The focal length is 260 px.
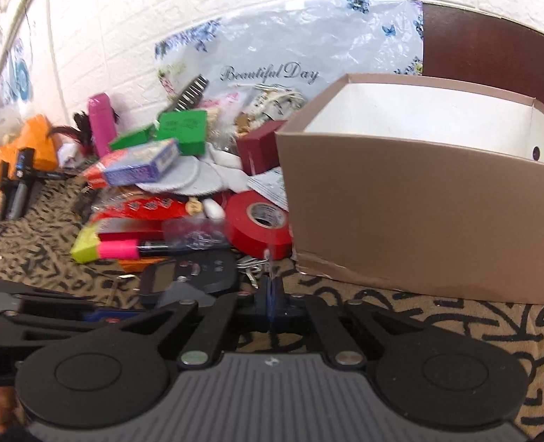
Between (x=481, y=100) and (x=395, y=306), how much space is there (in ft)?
0.998

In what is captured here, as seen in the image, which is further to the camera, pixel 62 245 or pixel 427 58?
pixel 62 245

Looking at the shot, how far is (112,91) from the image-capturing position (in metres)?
0.517

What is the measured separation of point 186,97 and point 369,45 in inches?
10.85

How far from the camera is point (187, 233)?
20.6 cm

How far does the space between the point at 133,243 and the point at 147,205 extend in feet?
0.117

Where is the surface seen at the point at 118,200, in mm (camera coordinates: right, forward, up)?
(-141, 211, 19)

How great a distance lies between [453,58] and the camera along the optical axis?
0.765ft

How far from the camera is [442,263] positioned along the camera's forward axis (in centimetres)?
13.8

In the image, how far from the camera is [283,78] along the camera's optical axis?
0.360 meters

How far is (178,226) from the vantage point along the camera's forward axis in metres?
0.204

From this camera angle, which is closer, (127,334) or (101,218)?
(127,334)

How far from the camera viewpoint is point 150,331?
2.81 inches

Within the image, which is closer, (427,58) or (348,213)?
(348,213)

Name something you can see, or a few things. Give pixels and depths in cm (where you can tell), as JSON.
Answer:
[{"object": "red tape roll", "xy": [261, 226], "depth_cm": 21.3}, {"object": "floral plastic bag", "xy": [290, 54], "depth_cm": 33.1}, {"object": "clear plastic sheet", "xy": [269, 272]}, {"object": "open brown cardboard box", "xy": [412, 208], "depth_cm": 12.4}]

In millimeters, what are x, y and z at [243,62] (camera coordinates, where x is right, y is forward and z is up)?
(-46, 363, 253)

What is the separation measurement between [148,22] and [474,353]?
636 mm

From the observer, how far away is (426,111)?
0.289 m
